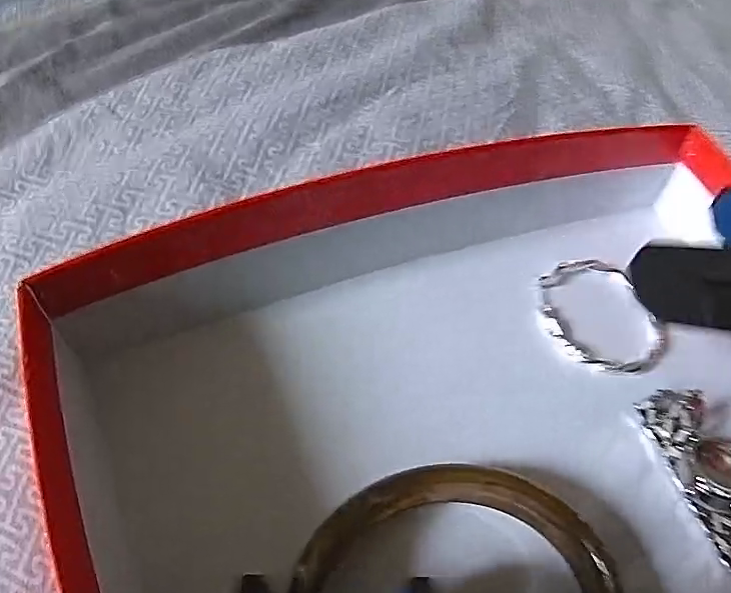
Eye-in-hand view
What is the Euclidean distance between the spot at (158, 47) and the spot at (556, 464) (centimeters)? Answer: Around 24.8cm, point to point.
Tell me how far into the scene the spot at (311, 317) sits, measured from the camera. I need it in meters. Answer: Approximately 0.164m.
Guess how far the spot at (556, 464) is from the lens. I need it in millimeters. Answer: About 144mm.
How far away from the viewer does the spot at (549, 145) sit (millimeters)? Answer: Around 166mm.
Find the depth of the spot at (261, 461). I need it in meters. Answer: About 0.139m.
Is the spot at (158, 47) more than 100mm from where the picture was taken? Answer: yes
